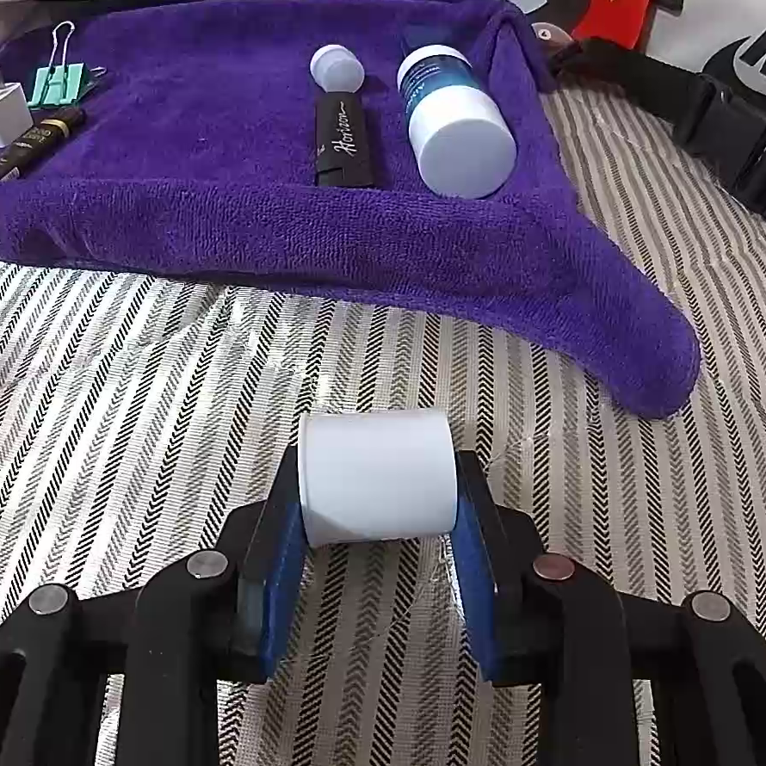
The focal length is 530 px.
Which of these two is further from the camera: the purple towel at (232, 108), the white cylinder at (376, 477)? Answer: The purple towel
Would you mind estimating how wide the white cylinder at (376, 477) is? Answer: 0.031 m
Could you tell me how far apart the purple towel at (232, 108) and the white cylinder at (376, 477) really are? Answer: 0.206 m
